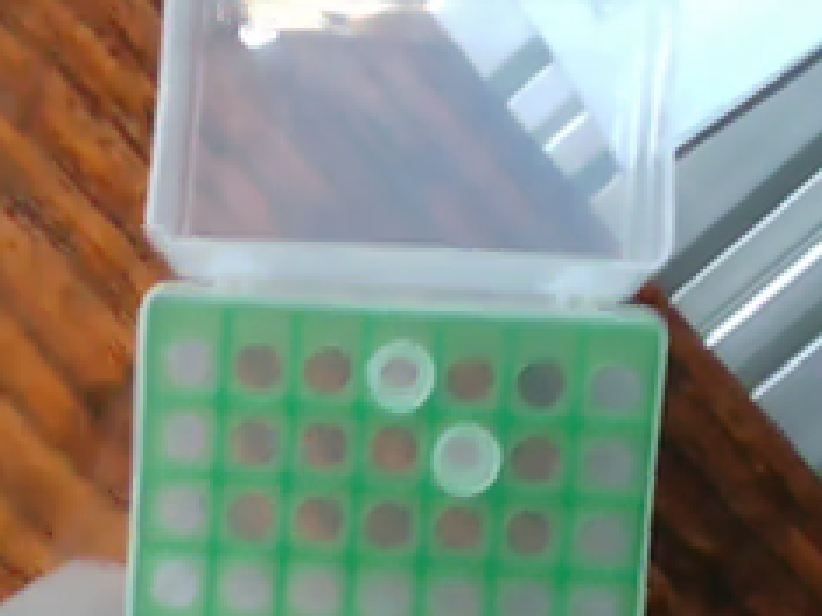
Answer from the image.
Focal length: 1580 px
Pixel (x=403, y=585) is 5 inches above the table.
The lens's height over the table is 20 inches.
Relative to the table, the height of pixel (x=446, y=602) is 5 inches.
